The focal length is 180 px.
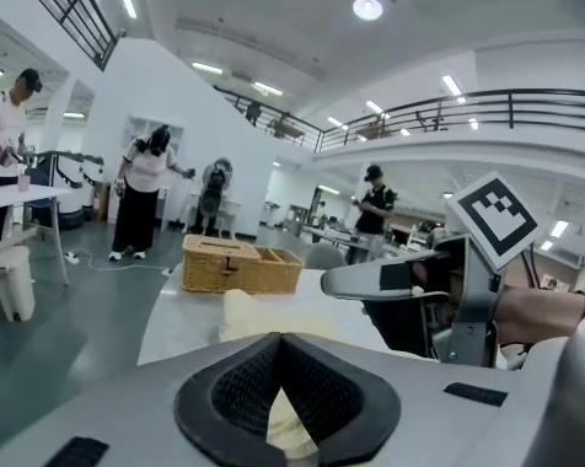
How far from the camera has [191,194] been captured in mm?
3016

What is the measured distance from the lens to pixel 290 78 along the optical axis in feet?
19.86

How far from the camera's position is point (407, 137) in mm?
2925

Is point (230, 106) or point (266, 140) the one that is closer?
point (230, 106)

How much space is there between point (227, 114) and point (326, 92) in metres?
4.66

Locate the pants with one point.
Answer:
(269,311)

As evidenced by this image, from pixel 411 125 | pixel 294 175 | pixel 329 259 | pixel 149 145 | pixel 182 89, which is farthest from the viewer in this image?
pixel 294 175

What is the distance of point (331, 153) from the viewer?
5.00 metres

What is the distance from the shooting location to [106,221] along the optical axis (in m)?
2.27

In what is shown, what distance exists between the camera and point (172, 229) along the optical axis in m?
3.09

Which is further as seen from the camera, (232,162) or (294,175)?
(294,175)

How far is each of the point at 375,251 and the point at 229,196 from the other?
289.2 centimetres

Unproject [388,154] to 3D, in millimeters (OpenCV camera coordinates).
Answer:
(1924, -1578, 3368)

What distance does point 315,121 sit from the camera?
767.2 cm

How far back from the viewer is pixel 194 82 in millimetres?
2721

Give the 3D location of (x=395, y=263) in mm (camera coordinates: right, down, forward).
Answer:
(81, 23, 136)

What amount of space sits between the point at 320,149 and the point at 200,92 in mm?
4085

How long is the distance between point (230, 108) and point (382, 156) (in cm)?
320.7
